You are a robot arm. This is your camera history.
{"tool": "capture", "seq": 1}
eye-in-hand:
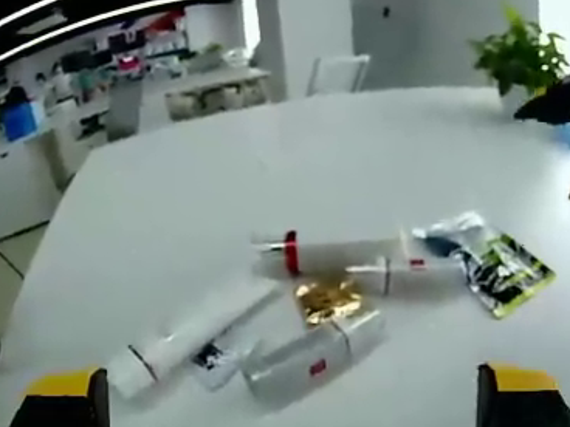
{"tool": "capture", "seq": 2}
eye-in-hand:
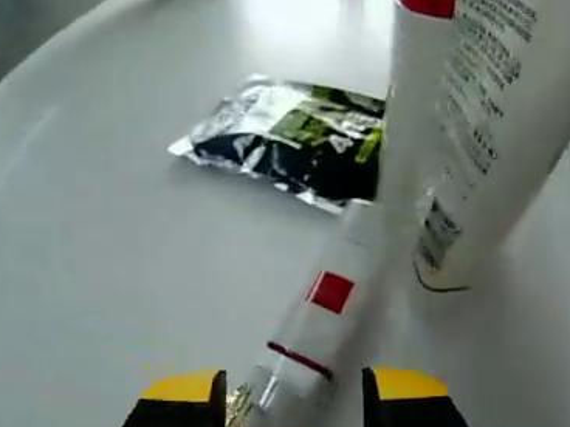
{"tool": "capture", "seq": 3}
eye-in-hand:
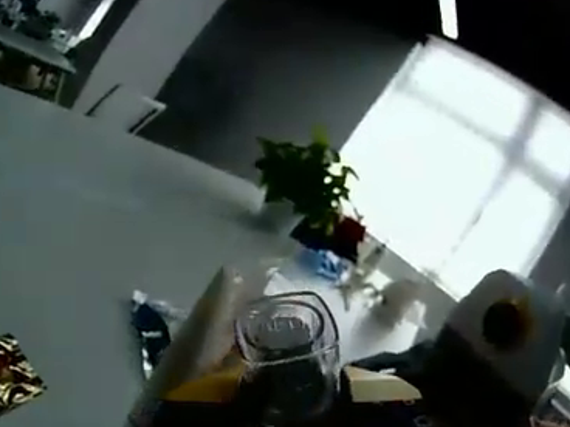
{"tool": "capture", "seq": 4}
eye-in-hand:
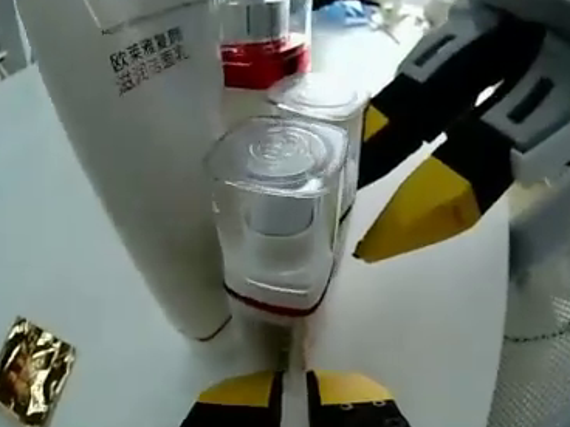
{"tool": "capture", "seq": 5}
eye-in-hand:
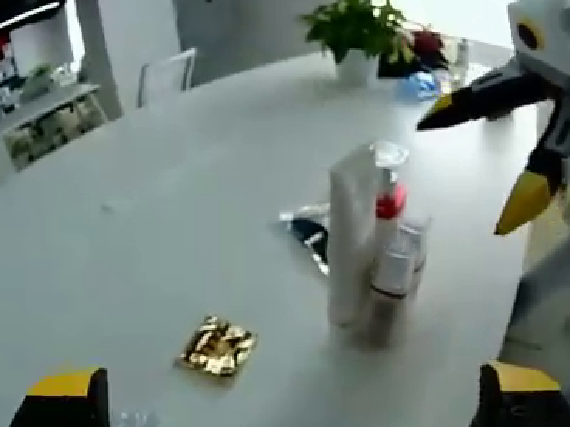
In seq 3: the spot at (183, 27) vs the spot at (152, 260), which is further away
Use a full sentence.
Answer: Between the spot at (183, 27) and the spot at (152, 260), the greater distance from the camera belongs to the spot at (183, 27).
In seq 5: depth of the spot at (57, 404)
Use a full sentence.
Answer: The z-distance from the camera to the spot at (57, 404) is 0.06 meters.
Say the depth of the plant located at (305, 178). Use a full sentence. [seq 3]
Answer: The z-distance from the camera to the plant located at (305, 178) is 1.07 meters.
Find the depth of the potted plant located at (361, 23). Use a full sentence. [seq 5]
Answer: The potted plant located at (361, 23) is at a depth of 0.88 meters.
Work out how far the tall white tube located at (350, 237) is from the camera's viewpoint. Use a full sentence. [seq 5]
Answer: The image puts the tall white tube located at (350, 237) at a depth of 0.21 meters.
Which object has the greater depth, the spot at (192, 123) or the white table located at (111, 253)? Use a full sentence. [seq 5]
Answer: Of the spot at (192, 123) and the white table located at (111, 253), the more distant from the viewpoint is the spot at (192, 123).
